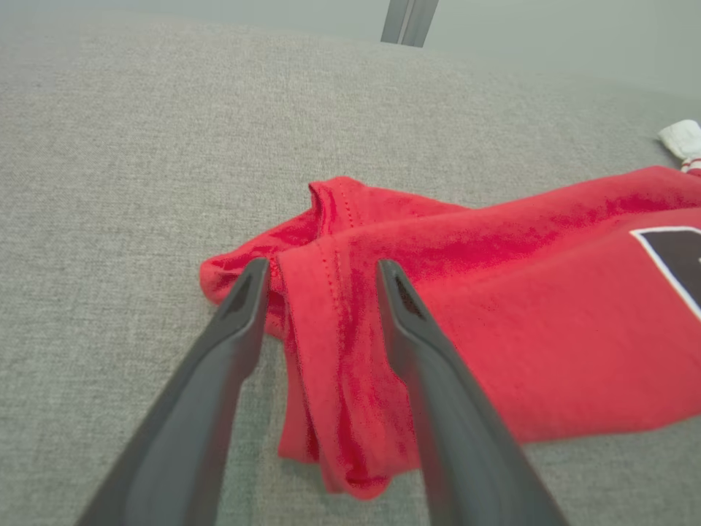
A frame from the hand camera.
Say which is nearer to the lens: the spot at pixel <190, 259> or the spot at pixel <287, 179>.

the spot at pixel <190, 259>

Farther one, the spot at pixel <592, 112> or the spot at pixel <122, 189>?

The spot at pixel <592, 112>, by depth.

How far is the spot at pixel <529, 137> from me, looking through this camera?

The spot at pixel <529, 137> sits about 251 mm away.

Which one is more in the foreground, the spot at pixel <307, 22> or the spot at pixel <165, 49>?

I'd say the spot at pixel <165, 49>.

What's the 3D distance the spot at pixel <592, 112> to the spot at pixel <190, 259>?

The distance is about 336 mm.

